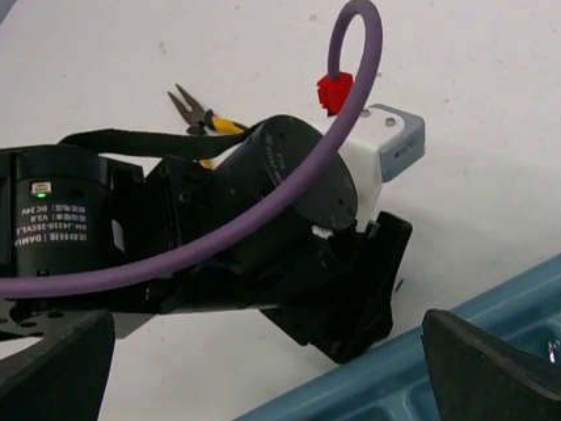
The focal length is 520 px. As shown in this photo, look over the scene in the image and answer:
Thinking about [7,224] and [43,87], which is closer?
[7,224]

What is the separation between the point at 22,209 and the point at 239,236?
0.290ft

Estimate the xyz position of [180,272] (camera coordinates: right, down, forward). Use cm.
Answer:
(-4.5, 2.8, 23.1)

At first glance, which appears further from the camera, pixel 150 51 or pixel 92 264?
pixel 150 51

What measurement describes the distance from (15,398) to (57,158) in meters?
0.15

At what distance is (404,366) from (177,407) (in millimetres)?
223

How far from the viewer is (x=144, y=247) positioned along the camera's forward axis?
23.3cm

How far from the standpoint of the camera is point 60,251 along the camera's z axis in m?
0.20

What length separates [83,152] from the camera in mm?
224

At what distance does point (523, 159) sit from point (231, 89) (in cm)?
29.3

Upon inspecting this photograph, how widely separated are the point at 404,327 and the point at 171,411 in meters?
0.21

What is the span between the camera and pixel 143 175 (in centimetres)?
25.1

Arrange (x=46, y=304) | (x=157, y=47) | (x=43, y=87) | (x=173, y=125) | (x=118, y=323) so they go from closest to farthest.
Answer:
1. (x=46, y=304)
2. (x=118, y=323)
3. (x=173, y=125)
4. (x=157, y=47)
5. (x=43, y=87)

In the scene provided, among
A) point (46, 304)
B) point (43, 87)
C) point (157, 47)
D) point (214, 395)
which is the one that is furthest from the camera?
point (43, 87)

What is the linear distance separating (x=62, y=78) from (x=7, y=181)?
493 millimetres

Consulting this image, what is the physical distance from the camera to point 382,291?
1.111ft

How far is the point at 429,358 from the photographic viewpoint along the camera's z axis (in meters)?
0.14

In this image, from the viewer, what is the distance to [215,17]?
0.60 m

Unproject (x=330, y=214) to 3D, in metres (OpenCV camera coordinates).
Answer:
(0.022, 0.002, 0.222)

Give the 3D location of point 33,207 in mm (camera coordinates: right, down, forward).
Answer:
(-99, -1, 205)

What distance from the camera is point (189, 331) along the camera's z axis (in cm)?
46.2

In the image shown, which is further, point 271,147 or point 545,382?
point 271,147

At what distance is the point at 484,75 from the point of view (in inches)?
18.18
